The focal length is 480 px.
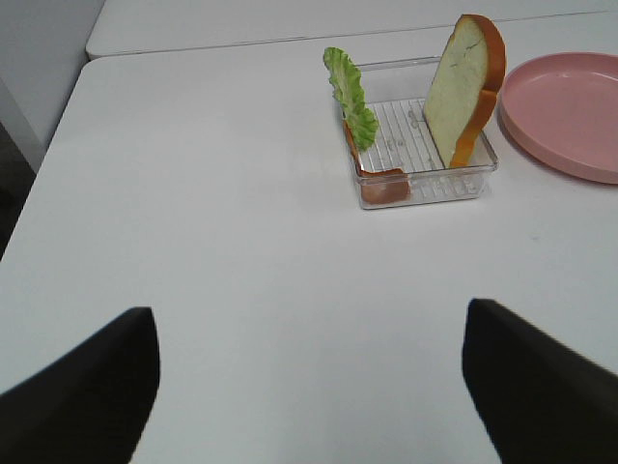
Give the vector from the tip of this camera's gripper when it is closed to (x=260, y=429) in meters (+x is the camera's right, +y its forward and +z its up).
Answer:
(-0.034, 0.223, -0.125)

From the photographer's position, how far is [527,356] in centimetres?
9.1

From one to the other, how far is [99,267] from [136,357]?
374 mm

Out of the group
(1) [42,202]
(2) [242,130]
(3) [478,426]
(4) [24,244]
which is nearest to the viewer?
(3) [478,426]

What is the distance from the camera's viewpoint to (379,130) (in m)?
0.56

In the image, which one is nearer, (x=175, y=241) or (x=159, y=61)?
(x=175, y=241)

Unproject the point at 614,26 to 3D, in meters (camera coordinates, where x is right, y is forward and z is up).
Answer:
(0.437, 0.683, 0.262)

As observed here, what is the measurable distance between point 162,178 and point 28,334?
19.7cm

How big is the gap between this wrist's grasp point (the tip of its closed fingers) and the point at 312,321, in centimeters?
28.4

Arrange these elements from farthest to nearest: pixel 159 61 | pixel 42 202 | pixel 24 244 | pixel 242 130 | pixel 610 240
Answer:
pixel 159 61 → pixel 242 130 → pixel 42 202 → pixel 24 244 → pixel 610 240

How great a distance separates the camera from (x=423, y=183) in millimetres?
453

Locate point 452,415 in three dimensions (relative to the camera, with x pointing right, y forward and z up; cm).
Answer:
(10.4, 34.4, -14.6)

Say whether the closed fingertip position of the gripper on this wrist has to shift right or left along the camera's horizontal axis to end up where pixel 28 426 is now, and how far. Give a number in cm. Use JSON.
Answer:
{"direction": "left", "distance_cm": 4.0}

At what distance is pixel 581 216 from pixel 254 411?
0.35 m

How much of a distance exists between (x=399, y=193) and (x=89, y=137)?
14.69 inches

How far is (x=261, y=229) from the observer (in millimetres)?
466

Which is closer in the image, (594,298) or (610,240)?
(594,298)

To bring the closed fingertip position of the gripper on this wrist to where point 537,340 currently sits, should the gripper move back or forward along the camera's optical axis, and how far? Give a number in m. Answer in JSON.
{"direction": "back", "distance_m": 0.026}

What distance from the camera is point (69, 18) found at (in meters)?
0.67

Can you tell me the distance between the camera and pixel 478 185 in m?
0.46

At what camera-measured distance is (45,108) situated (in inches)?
23.00

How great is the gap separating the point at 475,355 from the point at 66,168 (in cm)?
53.3

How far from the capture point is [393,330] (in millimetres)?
390

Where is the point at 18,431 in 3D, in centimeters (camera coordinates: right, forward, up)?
(-4.1, 6.8, -3.1)

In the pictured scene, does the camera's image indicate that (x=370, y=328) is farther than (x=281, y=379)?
Yes

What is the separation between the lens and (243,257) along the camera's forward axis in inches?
17.53

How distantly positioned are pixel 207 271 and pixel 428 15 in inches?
20.94
